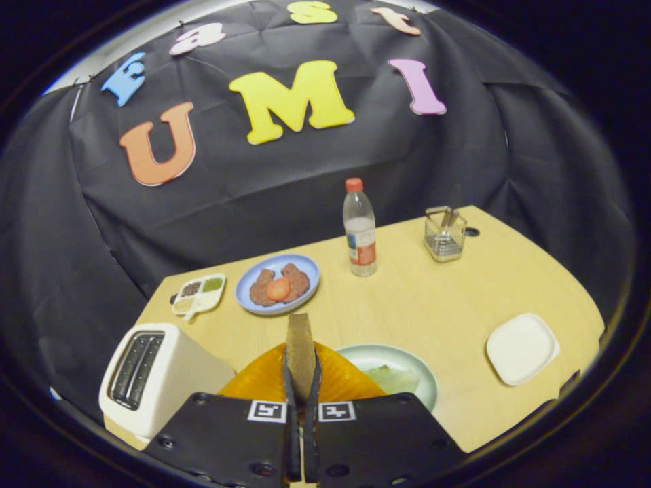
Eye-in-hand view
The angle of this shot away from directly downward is 59 deg.
